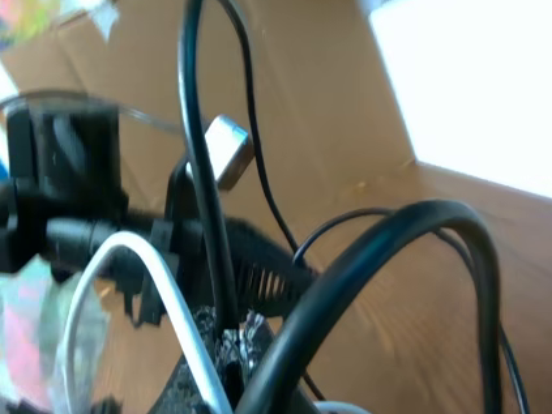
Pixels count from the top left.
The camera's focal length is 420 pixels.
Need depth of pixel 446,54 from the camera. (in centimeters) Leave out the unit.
77.2
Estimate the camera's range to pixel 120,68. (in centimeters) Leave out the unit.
84.1
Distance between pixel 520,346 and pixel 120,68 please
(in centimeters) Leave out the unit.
80.7
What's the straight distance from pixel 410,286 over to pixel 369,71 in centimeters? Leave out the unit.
52.9
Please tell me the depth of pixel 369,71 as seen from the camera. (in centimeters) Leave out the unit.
96.3
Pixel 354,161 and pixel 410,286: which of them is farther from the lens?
pixel 354,161
